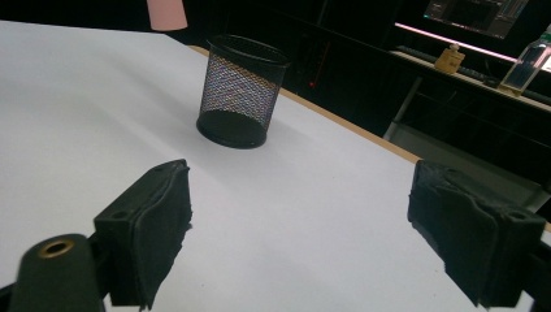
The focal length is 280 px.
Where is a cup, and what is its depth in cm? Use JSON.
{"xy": [241, 91], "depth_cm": 27.5}
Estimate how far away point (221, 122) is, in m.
0.293
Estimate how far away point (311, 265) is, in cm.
19.8
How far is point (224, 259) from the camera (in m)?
0.183
